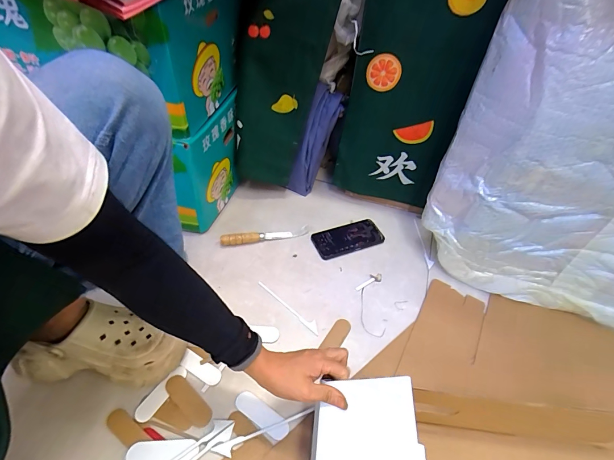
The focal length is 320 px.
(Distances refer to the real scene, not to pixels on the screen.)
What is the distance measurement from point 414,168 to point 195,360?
23.89 inches

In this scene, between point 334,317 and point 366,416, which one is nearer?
point 366,416

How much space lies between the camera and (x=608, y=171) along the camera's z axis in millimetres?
470

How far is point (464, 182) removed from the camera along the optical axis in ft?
1.914

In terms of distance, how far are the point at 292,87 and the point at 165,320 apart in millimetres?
545

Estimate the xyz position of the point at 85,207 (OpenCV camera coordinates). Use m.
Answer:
(-0.175, -0.018, 0.254)

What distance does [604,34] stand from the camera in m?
0.404

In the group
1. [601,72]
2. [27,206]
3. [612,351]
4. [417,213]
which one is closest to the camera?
[27,206]

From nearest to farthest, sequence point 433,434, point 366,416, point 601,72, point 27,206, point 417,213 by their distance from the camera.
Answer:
point 27,206 < point 366,416 < point 601,72 < point 433,434 < point 417,213

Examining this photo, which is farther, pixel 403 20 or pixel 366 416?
pixel 403 20

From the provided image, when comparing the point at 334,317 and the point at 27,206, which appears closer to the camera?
the point at 27,206

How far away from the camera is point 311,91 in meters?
0.697

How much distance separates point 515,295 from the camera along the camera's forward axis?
0.662 m

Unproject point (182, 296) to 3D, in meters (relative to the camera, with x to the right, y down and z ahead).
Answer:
(-0.137, 0.074, 0.355)

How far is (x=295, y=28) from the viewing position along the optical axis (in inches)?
24.53

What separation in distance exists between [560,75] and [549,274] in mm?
365

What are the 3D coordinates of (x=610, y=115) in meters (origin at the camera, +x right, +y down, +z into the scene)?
(0.402, -0.152, 0.427)

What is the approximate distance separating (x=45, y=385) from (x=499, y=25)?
88.4 centimetres

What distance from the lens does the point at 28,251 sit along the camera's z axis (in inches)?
12.85

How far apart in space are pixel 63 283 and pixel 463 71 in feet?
2.263

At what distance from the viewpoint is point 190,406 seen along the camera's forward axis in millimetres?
496

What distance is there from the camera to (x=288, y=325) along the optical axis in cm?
60.5

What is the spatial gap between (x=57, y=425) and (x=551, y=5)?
0.900m
